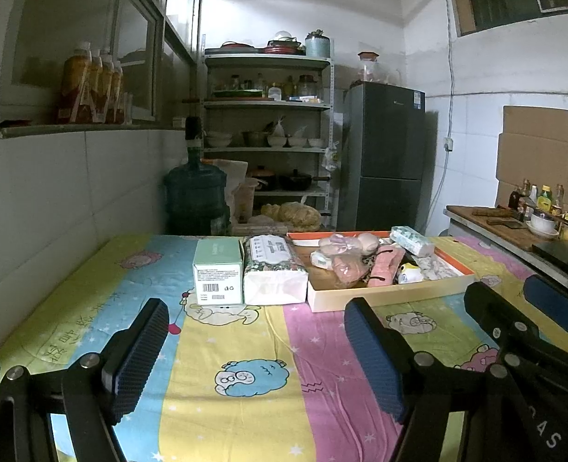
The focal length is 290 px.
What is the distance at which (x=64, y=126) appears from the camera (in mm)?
377

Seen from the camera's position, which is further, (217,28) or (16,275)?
(217,28)

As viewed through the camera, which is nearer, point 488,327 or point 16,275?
point 488,327

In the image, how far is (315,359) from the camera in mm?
288

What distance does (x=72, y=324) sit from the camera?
0.287 m

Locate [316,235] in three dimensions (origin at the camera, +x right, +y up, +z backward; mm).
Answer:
(66, -10, -580)

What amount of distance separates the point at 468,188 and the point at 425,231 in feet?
2.248

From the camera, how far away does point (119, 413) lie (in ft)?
0.197

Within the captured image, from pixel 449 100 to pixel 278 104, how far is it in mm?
1407

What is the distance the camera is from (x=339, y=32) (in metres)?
2.183

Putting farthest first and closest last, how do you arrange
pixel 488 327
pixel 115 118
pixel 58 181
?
1. pixel 115 118
2. pixel 58 181
3. pixel 488 327

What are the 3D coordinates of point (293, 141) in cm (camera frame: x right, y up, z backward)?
(8.3, 68.4, -210.4)

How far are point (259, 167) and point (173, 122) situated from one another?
0.985 metres

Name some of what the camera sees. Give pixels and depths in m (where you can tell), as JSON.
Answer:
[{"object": "soft tissue pack", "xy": [273, 270], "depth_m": 0.367}, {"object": "cartoon-print tablecloth", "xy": [242, 412], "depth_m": 0.216}, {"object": "green-and-white carton", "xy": [217, 270], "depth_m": 0.359}, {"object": "water jug", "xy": [194, 198]}, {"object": "dark fridge", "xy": [384, 157], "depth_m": 2.040}]

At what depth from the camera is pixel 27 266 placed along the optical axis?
288mm

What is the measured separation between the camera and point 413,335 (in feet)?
1.056

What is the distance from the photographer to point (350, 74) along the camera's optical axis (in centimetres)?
231.9

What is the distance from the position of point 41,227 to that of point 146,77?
1030 millimetres
